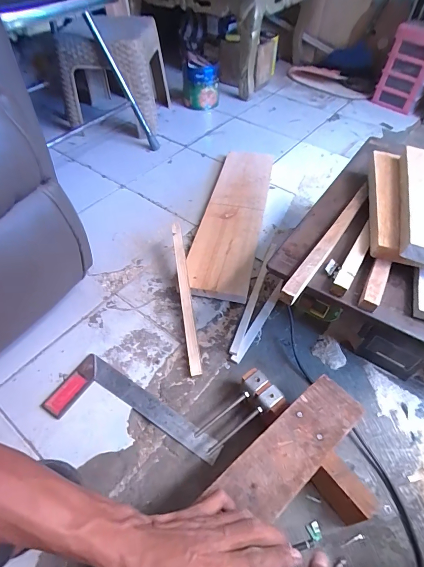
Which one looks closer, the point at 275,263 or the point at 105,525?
the point at 105,525

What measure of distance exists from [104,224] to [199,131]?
0.584 m

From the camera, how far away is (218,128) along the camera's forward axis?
4.078 ft

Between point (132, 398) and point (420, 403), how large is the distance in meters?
0.529

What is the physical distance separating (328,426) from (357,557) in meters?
0.185

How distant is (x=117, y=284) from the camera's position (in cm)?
75.4

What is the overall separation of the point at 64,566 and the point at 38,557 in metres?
0.038

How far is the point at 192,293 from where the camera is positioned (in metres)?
0.720

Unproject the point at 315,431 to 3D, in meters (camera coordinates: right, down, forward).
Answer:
(0.149, 0.212, 0.459)

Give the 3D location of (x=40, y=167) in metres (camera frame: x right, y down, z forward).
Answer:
(-0.261, -0.176, 0.487)

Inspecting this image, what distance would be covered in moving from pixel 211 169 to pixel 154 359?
0.670 metres

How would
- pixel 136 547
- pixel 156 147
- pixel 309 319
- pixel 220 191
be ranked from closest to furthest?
1. pixel 136 547
2. pixel 309 319
3. pixel 220 191
4. pixel 156 147

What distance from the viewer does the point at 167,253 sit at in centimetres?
82.6

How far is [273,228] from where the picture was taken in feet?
2.900

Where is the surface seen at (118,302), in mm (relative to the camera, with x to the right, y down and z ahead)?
(-210, 41, 715)

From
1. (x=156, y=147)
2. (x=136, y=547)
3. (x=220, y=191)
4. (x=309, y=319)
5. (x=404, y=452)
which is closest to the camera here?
(x=136, y=547)

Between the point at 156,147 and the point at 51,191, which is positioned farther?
the point at 156,147

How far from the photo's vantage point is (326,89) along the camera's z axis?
147.8cm

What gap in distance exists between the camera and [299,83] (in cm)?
154.0

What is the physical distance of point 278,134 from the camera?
118.0 centimetres

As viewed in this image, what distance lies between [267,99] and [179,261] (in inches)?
42.30

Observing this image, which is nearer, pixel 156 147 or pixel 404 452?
pixel 404 452

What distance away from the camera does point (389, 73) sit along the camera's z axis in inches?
51.24
